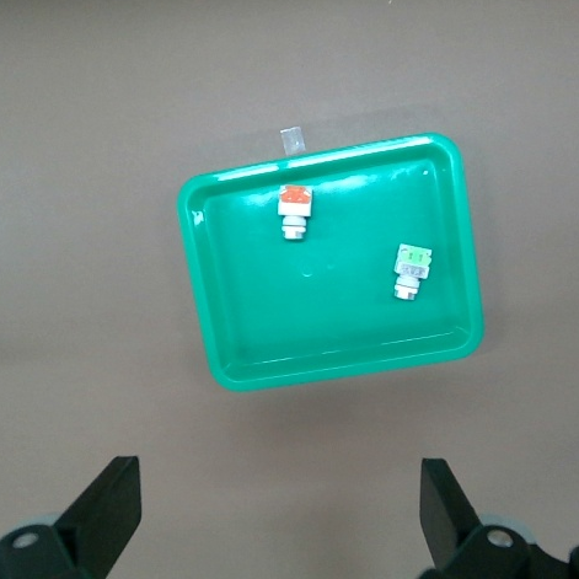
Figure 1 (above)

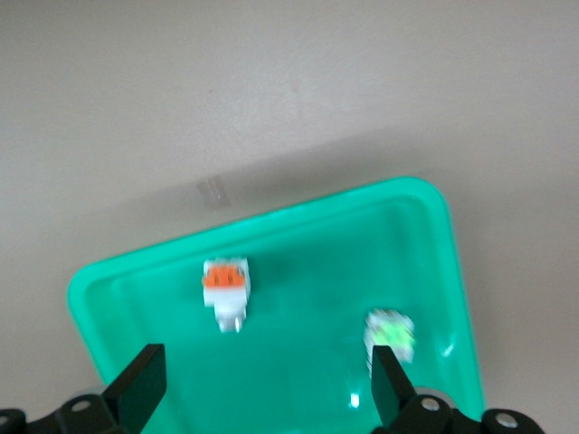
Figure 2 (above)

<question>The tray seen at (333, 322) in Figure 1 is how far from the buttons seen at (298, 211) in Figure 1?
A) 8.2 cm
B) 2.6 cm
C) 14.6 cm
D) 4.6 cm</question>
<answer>C</answer>
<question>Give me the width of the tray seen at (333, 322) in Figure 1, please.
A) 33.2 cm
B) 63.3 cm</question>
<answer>A</answer>
